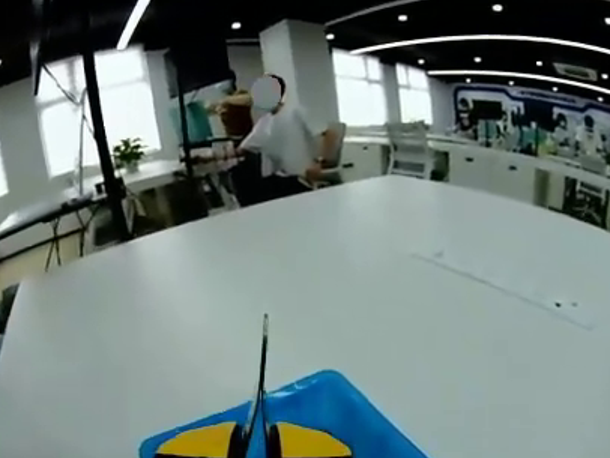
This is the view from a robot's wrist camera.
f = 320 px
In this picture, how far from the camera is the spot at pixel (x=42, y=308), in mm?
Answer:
338 millimeters.
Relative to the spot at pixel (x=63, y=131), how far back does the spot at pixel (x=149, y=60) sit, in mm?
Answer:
504 millimeters.
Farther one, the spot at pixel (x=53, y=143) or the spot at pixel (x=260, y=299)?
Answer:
The spot at pixel (x=53, y=143).
